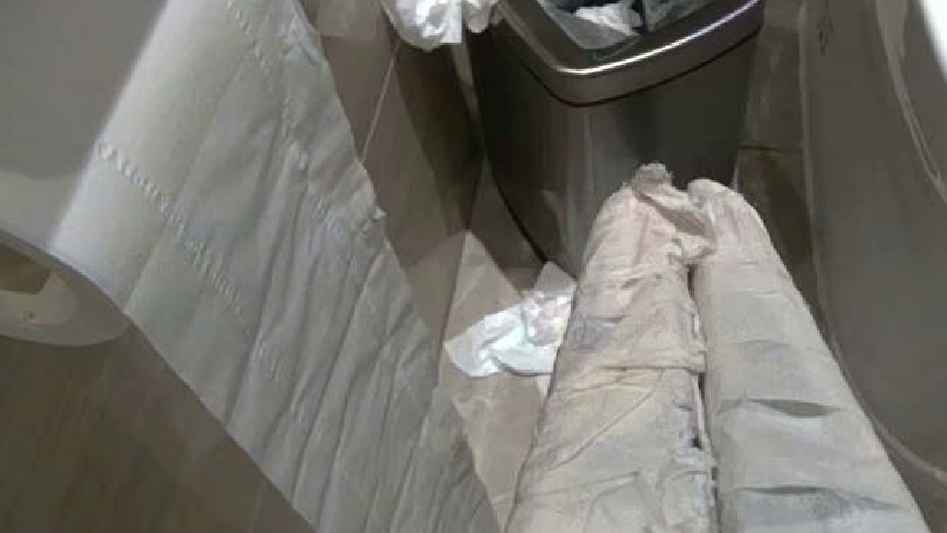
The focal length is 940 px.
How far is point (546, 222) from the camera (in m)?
0.82
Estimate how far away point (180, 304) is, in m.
0.23
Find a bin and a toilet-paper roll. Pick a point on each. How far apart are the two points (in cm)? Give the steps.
Bin: at (603, 101), depth ≈ 64.6 cm
Toilet-paper roll: at (91, 113), depth ≈ 20.4 cm
Difference in the image plane ≈ 14.0 cm
Depth difference = 64.6 − 20.4 = 44.2 cm
Total distance = √(difference in the image plane² + depth difference²) = √(14.0² + 44.2²) = 46.4 cm
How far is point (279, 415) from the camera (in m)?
0.29
